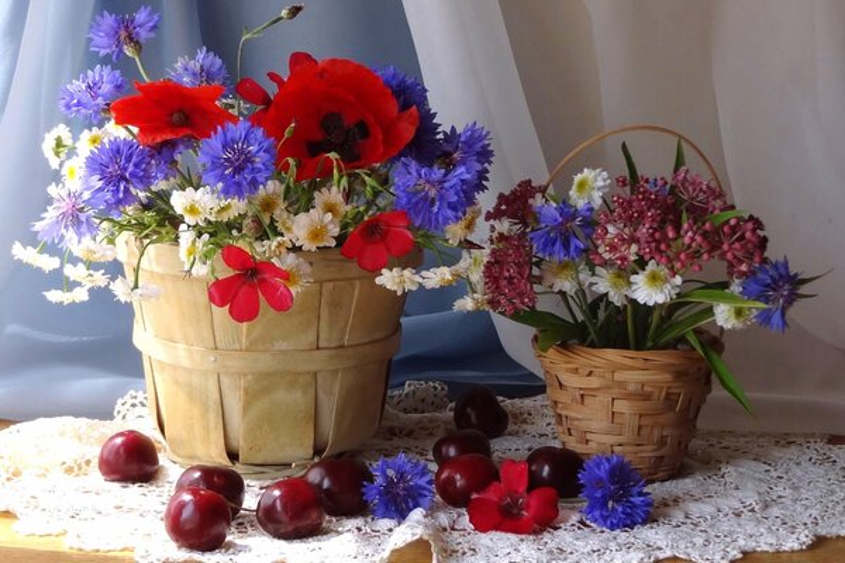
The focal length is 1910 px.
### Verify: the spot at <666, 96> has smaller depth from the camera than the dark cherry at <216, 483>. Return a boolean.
False

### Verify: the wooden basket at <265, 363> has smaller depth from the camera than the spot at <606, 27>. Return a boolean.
True

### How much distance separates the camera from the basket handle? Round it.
91 cm.

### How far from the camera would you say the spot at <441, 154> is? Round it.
88 cm.

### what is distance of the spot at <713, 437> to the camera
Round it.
99 cm.

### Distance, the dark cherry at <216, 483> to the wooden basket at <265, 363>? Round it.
7 cm.

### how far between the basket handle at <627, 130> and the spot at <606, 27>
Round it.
13 cm.

